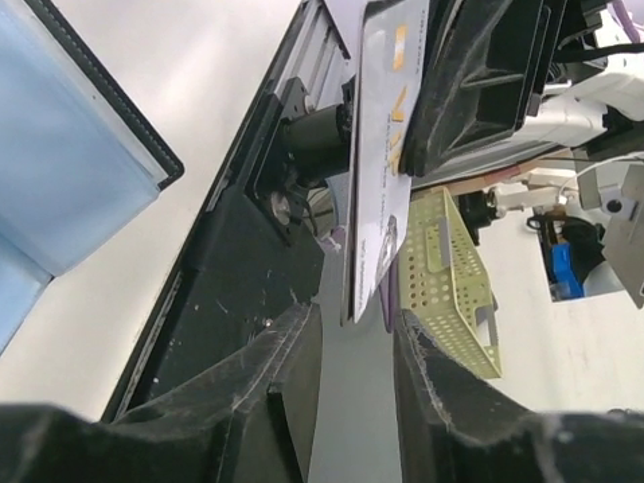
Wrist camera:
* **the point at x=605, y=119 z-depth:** 484 mm.
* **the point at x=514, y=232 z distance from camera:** 3065 mm.
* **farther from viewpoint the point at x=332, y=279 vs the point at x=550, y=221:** The point at x=550, y=221.
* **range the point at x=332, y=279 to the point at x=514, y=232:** 2777 mm.
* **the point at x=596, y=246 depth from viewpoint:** 2837 mm.
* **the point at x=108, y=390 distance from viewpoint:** 264 mm.
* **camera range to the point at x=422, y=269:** 717 mm.
